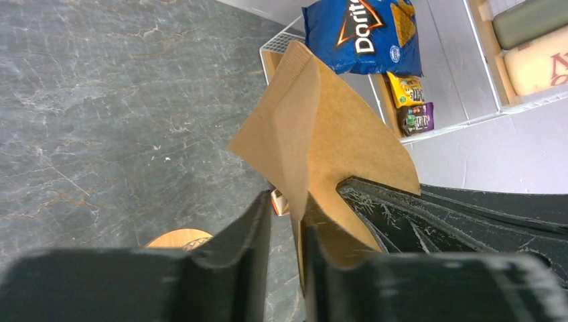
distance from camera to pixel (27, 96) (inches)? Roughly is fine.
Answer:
15 in.
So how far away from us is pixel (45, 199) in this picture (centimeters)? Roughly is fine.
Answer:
36 cm.
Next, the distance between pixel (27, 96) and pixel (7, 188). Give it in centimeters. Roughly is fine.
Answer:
12 cm.
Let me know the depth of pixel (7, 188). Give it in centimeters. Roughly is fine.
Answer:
34 cm.
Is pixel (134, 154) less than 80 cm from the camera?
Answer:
Yes.
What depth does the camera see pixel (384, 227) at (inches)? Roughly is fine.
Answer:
6 in.
